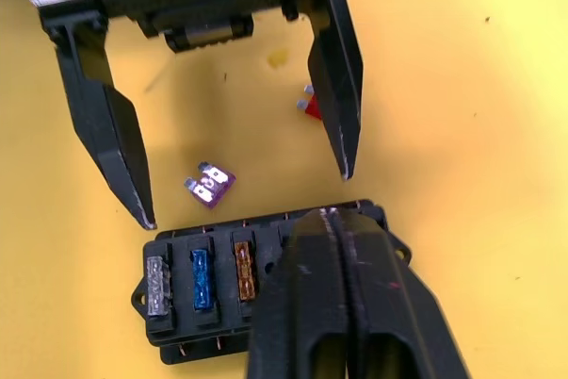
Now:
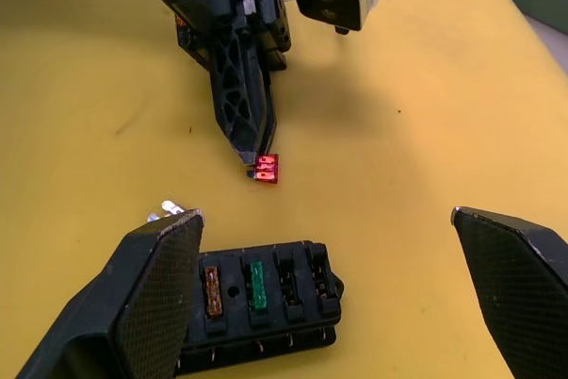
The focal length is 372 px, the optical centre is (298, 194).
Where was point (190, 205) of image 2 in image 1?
[231, 168]
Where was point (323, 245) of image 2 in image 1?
[381, 209]
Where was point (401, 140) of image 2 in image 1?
[490, 60]
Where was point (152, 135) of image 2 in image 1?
[184, 87]
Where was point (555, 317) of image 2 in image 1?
on the gripper
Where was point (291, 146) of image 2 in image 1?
hidden
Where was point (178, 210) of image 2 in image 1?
[214, 172]
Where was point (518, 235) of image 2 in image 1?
on the gripper
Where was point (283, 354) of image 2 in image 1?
hidden
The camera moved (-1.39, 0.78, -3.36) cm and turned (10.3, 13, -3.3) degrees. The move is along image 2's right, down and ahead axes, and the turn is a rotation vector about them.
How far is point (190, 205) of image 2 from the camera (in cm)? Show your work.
Same point in image 1: (231, 168)
Lens distortion: small
Without the rotation = (231, 168) rotated by (-10.3, -13, 3.3) degrees = (138, 229)
Shift in x = 138 − 190 = -52 px
Pixels from centre = 138 − 298 = -160 px
Depth = (focal length × move right − pixels from centre × move ahead) / shift = (372 × (-1.39) − (-160) × (-3.36)) / (-52) = (-517.08 − 537.6) / (-52) = -1054.68 / (-52) = 20.3 cm
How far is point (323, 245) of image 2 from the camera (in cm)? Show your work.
Same point in image 1: (381, 209)
Lens distortion: small
Without the rotation = (381, 209) rotated by (-10.3, -13, 3.3) degrees = (293, 279)
Shift in y = 279 − 245 = 34 px
Pixels from centre = 279 − 194 = 85 px
Depth = (focal length × move down − pixels from centre × move ahead) / shift = (372 × 0.78 − 85 × (-3.36)) / 34 = (290.16 − (-285.6)) / 34 = 575.76 / 34 = 16.9 cm
